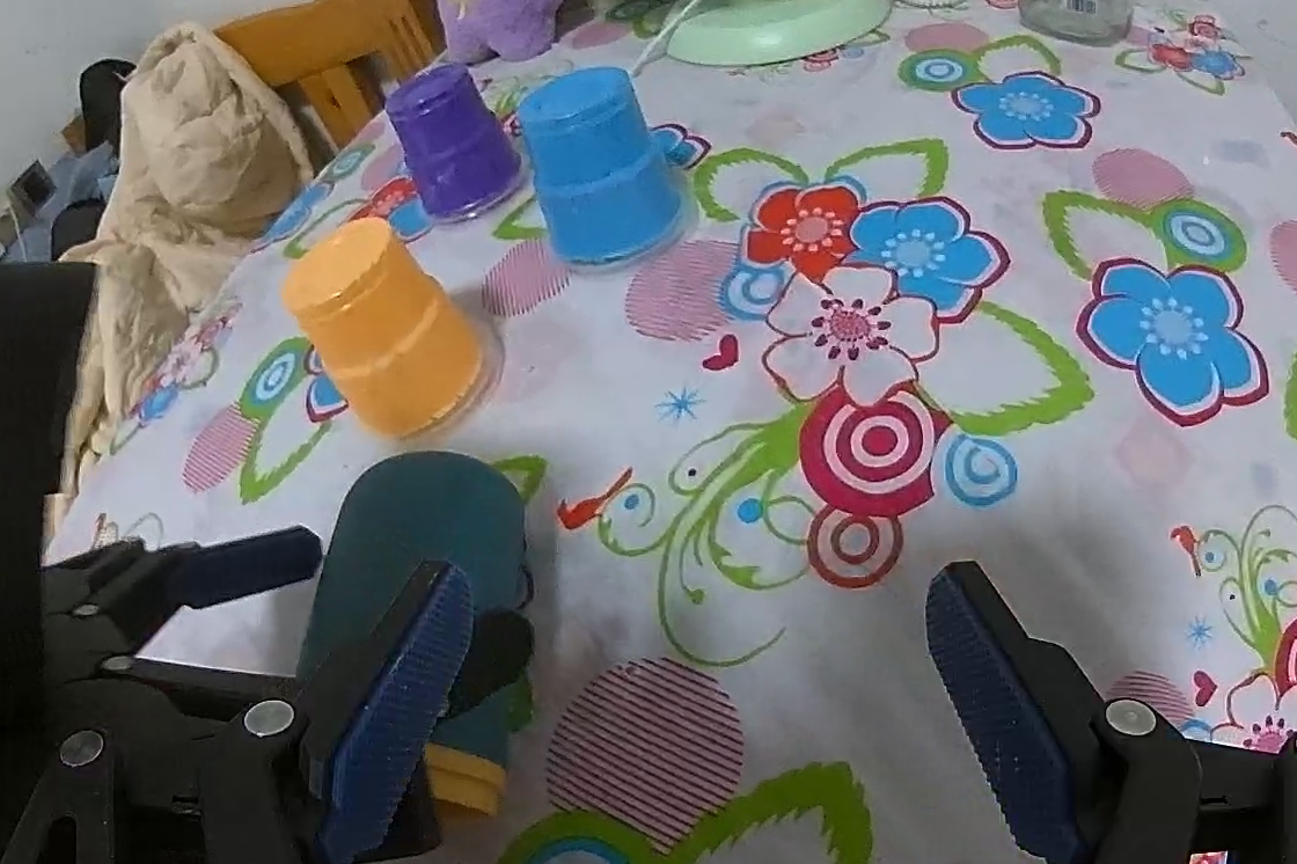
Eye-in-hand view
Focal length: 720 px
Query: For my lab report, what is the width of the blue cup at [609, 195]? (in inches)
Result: ~2.3 in
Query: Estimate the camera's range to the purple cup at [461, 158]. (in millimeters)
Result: ~372 mm
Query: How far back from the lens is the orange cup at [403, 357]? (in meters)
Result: ~0.262 m
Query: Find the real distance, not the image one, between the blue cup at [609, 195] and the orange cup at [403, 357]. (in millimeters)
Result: ~112 mm
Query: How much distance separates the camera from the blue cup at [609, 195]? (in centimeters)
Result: ~30.1 cm
